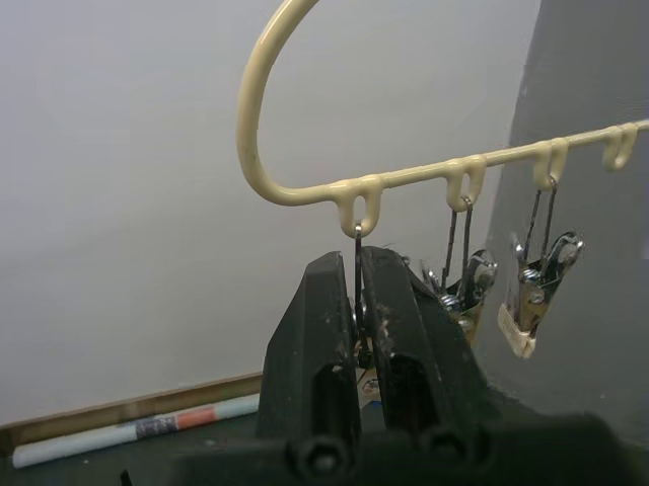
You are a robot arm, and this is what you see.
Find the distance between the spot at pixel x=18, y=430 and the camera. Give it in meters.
0.725 meters
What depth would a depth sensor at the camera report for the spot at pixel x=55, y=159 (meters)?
0.591 meters
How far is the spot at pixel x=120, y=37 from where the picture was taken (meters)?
0.553 meters
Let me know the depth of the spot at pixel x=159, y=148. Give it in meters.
0.630 meters
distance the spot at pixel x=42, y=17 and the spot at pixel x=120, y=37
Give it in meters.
0.089 meters
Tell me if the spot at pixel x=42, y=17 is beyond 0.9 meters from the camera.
No
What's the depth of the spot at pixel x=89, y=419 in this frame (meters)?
0.763 meters
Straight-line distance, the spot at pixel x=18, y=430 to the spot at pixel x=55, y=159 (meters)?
0.509 meters
